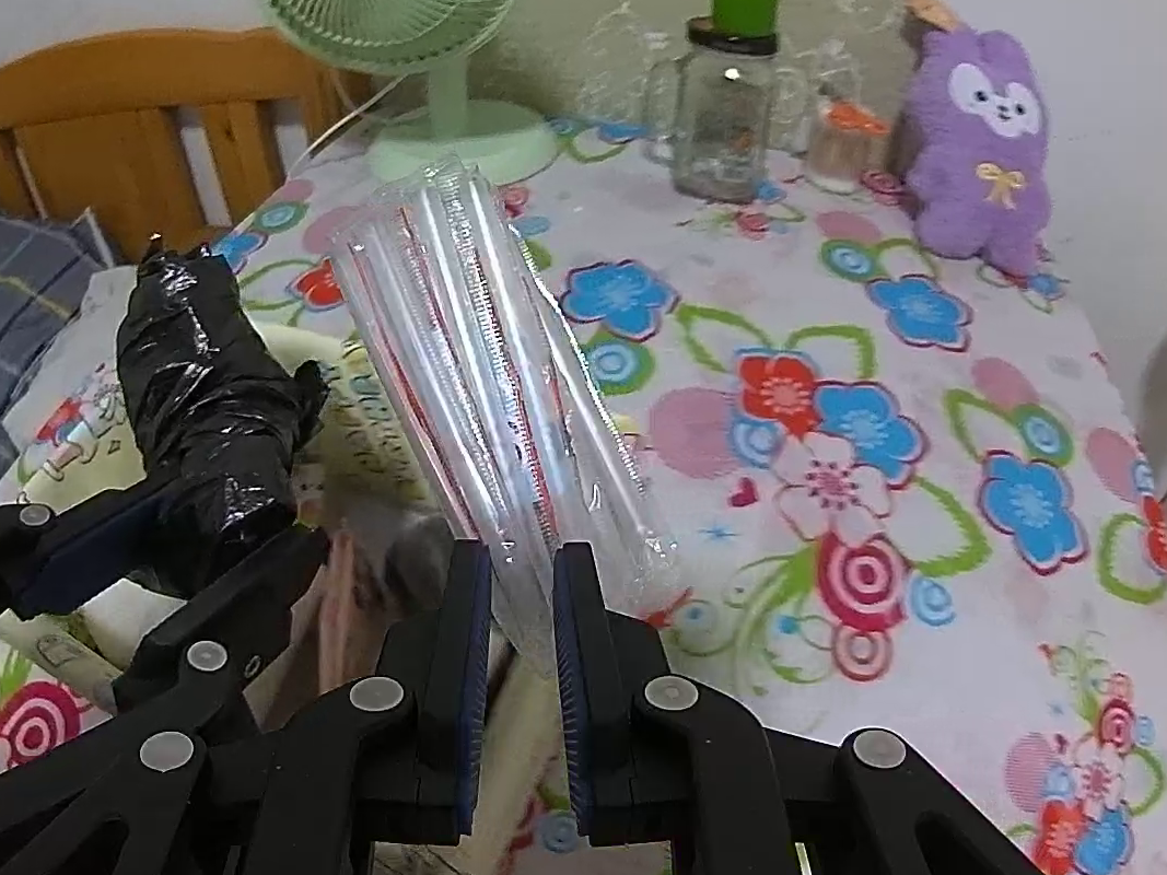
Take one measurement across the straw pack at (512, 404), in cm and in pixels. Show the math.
Actual size ≈ 4.1 cm
Edge pixels: (416, 453), (588, 367)
Apparent size = √((588 - 416)² + (453 - 367)²) = 192 px
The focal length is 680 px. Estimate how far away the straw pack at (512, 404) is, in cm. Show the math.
Depth = focal length · actual size / apparent size = 680 · 4.1 / 192 = 14.5 cm
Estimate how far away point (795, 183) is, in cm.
54.3
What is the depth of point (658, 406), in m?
0.356
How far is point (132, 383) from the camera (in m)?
0.158
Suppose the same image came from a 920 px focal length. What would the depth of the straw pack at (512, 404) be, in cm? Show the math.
Depth = focal length · actual size / apparent size = 920 · 4.1 / 192 = 19.6 cm
